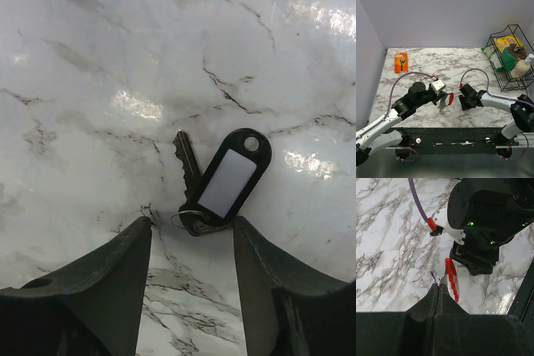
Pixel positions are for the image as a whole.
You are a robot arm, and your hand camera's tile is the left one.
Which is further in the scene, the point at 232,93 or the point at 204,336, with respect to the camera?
the point at 204,336

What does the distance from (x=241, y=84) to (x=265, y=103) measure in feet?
0.041

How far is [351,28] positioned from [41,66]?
121 mm

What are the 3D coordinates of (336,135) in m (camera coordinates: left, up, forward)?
(-0.065, 0.017, 0.124)

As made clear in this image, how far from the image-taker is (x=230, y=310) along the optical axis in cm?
17.6

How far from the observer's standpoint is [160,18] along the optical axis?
117 millimetres

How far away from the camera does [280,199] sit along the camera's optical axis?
14.0cm

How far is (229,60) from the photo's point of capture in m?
0.119

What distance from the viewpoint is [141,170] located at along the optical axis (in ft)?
0.479

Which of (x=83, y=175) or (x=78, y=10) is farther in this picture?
(x=83, y=175)

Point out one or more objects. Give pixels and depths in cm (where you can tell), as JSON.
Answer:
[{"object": "dark key", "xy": [186, 161], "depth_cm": 14.0}, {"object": "thin wire ring", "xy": [188, 220]}, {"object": "keyring", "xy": [232, 179]}]

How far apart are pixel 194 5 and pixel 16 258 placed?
0.162m

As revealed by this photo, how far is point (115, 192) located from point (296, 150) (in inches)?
3.37

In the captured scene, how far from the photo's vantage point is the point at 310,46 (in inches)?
4.40

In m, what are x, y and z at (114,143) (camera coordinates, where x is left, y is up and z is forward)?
(0.028, 0.016, 0.142)

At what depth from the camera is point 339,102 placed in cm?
11.8

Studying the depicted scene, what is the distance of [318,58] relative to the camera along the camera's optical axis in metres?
0.113
